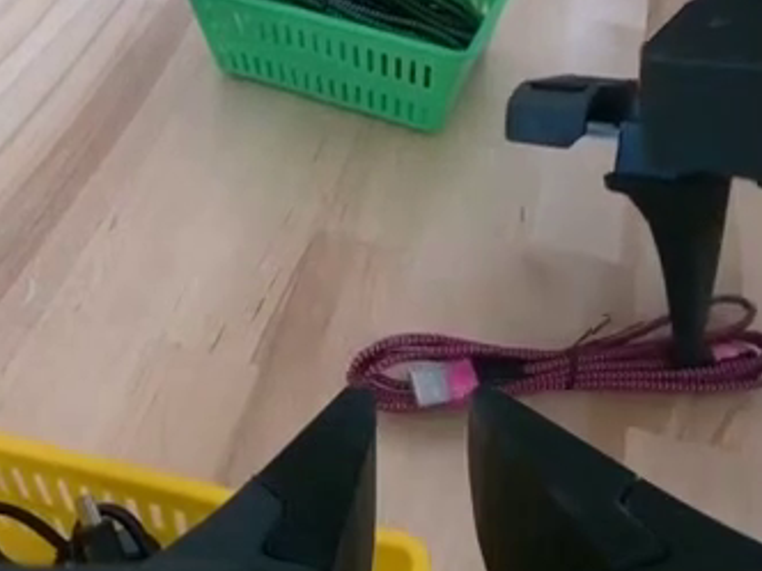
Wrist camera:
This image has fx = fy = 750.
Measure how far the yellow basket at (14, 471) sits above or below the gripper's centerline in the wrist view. 2.4 inches down
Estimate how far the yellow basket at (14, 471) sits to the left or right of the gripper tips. 4.2 inches left
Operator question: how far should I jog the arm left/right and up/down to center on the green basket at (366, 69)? 0.3 inches left, 1.4 inches up
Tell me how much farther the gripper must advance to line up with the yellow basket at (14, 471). 3.1 inches
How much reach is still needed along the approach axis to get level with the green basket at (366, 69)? 10.7 inches
